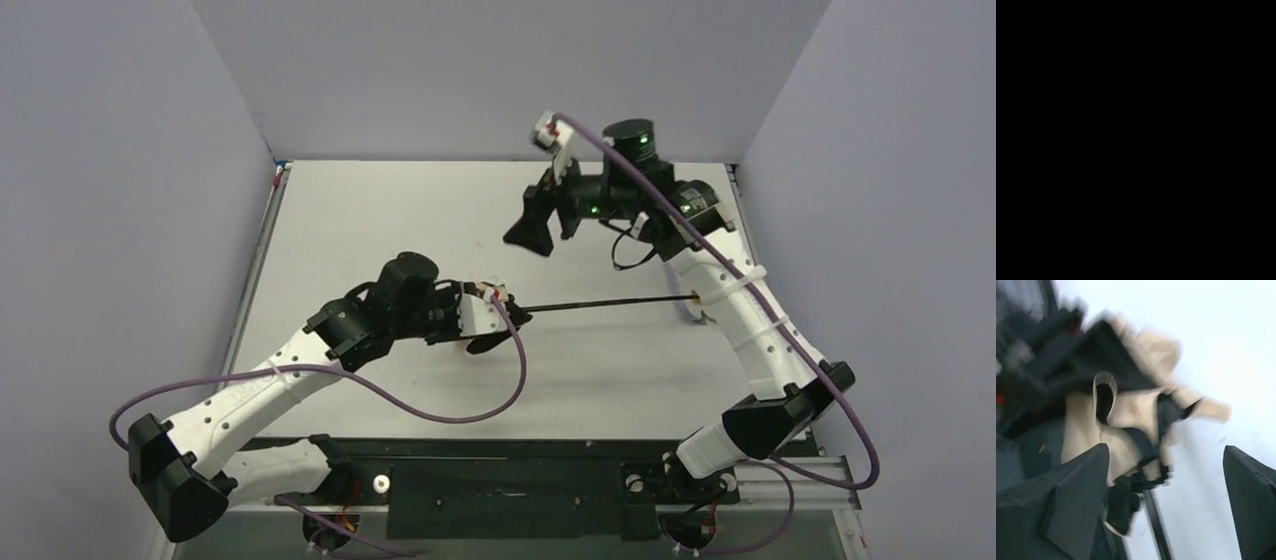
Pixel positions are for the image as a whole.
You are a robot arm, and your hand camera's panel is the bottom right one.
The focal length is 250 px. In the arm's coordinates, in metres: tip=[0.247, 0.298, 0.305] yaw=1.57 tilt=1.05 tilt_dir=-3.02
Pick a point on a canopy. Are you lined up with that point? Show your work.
Canopy: pixel (1124, 409)
Spot straight below the gripper: (1204, 458)
Offset right in the picture ≈ -0.036 m
Offset up in the picture ≈ 0.031 m
Picture right, in the arm's axes = (cos(yaw), sin(yaw)) = (cos(1.57), sin(1.57)) = (0.001, 1.000)
Picture up, in the arm's axes = (-sin(yaw), cos(yaw)) = (-1.000, 0.001)
Move = offset right × picture right + offset up × picture up = -0.036 × (0.001, 1.000) + 0.031 × (-1.000, 0.001) = (-0.031, -0.036) m
Goal = tip + move = (0.247, 0.298) + (-0.031, -0.036) = (0.216, 0.262) m
Distance to move = √((-0.031)² + (-0.036)²) = 0.048 m
Lined up (within 0.02 m)? 0.048 ≥ 0.02, so no
